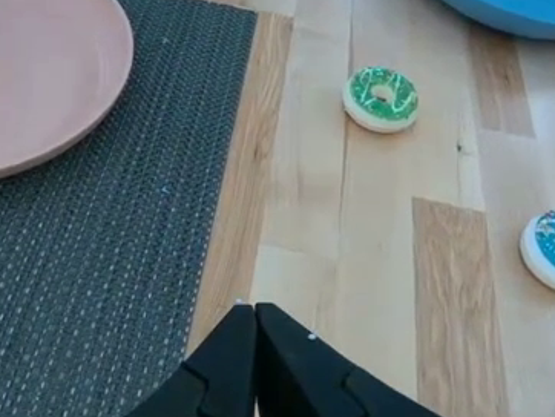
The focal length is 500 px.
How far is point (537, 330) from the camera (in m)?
0.263
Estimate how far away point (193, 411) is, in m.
0.061
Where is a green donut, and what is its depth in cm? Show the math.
Pixel: (390, 106)
Edge pixels: (352, 81), (417, 107)
Size in the image = √((417 - 352)² + (107 - 81)²) = 70 px
True size ≈ 4.5 cm
Distance = focal length · true size / size in the image = 500 · 4.5 / 70 = 32.1 cm
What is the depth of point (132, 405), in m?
0.220
